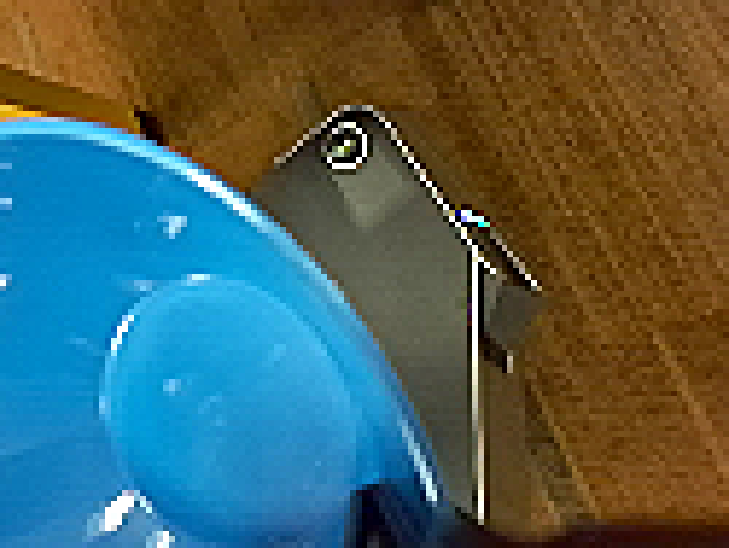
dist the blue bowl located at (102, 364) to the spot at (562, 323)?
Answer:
752 millimeters.
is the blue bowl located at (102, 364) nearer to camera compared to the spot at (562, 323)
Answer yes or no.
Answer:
Yes.
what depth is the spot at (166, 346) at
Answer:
173 millimeters.
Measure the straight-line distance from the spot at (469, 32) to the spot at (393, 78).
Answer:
135 millimeters.
